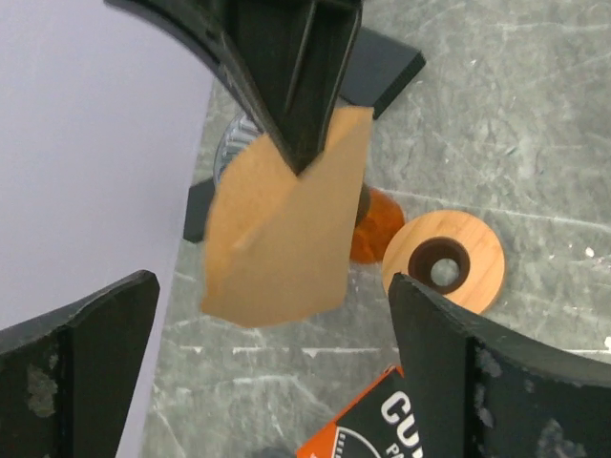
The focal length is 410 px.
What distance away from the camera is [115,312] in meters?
0.112

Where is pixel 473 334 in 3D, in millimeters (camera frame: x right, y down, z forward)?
(36, 23, 90)

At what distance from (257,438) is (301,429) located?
0.064 m

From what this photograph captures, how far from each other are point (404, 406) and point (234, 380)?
0.256 meters

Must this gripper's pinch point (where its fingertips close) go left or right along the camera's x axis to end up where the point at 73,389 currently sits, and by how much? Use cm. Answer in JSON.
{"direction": "left", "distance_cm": 4.0}

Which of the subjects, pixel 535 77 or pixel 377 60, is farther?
pixel 377 60

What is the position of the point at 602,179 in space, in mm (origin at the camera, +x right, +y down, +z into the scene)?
(272, -45, 385)

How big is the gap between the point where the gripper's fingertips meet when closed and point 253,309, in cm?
3.9

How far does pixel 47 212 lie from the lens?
0.541 meters

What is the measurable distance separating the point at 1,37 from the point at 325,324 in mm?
564

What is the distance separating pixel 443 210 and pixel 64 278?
0.493 meters

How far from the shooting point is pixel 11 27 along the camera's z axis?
0.539 meters

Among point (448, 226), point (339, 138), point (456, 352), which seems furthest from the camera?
point (448, 226)

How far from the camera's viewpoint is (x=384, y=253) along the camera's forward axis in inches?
18.60

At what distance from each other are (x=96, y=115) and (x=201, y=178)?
0.198m

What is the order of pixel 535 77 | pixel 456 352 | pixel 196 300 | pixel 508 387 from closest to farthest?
pixel 508 387 → pixel 456 352 → pixel 535 77 → pixel 196 300

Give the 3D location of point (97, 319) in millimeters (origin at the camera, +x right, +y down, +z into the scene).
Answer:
(-53, 23, 102)

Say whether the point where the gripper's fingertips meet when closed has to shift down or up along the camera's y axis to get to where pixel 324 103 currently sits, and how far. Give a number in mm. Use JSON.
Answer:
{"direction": "up", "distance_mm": 78}

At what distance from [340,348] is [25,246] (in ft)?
1.368

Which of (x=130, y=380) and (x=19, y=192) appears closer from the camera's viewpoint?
(x=130, y=380)

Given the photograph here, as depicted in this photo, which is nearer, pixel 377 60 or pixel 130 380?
pixel 130 380

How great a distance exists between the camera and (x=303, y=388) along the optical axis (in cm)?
47.5

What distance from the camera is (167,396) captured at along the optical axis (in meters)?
0.590

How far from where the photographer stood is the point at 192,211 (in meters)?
0.677

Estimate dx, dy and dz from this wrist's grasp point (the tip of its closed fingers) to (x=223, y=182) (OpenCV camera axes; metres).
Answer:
(-0.023, -0.038, 0.029)

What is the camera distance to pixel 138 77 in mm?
701

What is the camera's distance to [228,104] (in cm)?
77.9
